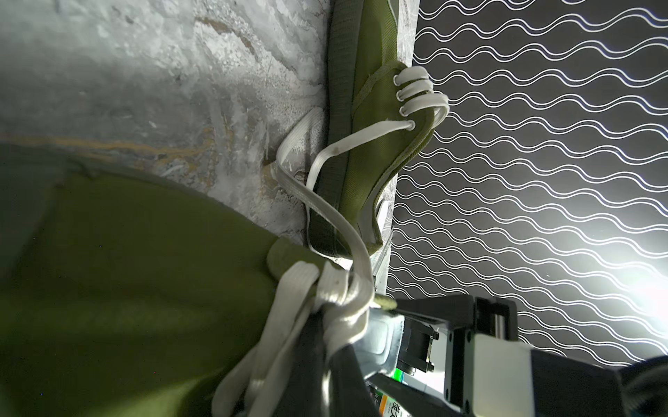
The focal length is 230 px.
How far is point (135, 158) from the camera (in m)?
0.095
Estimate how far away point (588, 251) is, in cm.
53.5
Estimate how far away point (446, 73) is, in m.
0.543
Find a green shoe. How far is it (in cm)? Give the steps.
Pixel: (379, 90)
Endpoints: (329, 118), (433, 133)
Apparent size = sqrt((433 - 329)^2 + (133 - 118)^2) = 105 px
Real size: about 8.7 cm
Distance from the camera = focal length * real size / apparent size = 230 * 8.7 / 105 = 19.1 cm
